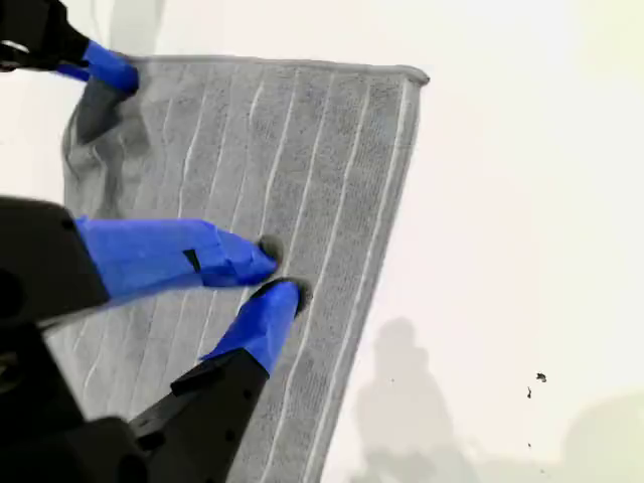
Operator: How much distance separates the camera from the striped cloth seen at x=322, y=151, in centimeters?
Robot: 22.2cm
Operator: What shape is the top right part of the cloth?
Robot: A slightly rounded corner.
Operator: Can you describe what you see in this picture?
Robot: Black gripper parts with blue-wrapped fingers are over a grey cloth with pale stripes, which lies on a white surface with a few small dark specks and some soft shadows.
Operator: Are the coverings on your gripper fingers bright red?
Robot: No, they're blue.
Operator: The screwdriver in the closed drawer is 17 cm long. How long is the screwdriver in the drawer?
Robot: 17 cm
